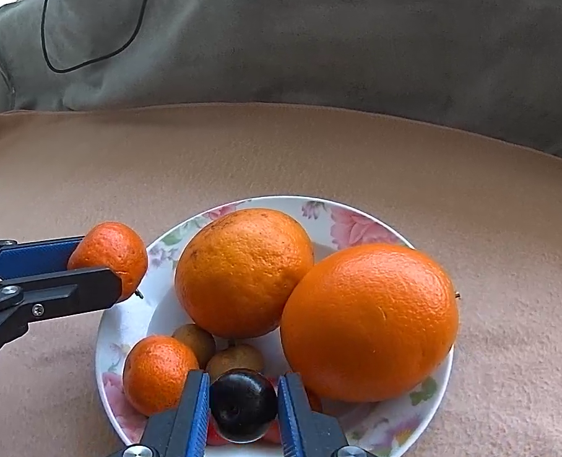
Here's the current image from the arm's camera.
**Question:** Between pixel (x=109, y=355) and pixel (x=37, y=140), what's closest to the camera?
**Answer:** pixel (x=109, y=355)

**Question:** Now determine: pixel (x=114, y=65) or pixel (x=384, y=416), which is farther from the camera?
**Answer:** pixel (x=114, y=65)

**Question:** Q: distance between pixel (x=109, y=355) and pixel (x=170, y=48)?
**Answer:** 11.5 inches

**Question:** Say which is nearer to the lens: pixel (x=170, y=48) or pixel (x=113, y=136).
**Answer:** pixel (x=170, y=48)

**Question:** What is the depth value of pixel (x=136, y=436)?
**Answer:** 5.4 inches

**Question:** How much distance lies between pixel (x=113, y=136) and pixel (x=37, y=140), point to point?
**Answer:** 5.8 inches

